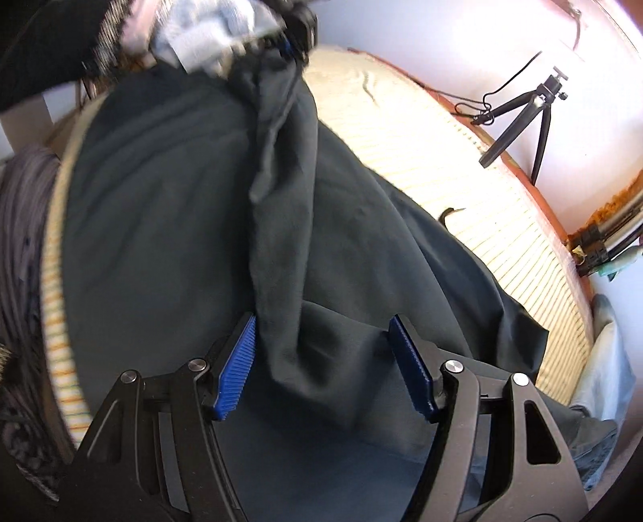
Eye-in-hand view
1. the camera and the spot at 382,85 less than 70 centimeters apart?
Yes
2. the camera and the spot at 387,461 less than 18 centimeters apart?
Yes
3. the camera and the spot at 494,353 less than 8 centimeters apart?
No
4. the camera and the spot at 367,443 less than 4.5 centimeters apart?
No
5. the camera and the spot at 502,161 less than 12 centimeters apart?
No
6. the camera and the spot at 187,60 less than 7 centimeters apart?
No
